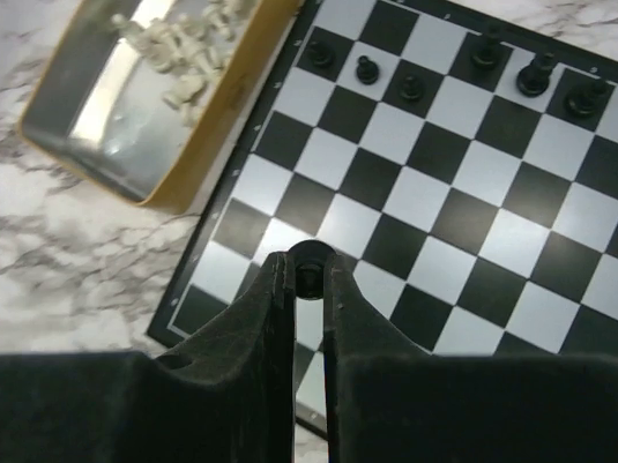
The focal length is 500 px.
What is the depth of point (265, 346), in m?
0.083
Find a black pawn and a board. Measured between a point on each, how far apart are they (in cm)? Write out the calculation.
Black pawn: pixel (536, 74), depth ~ 29.3 cm
Board: pixel (471, 189), depth ~ 30.6 cm
Offset across the image ~ 7.6 cm
Depth offset = 30.6 - 29.3 = 1.3 cm
Straight-line distance = sqrt(offset across the image**2 + depth offset**2) = sqrt(7.6**2 + 1.3**2) = 7.7 cm
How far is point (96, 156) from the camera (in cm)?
37.2
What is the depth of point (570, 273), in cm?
29.1
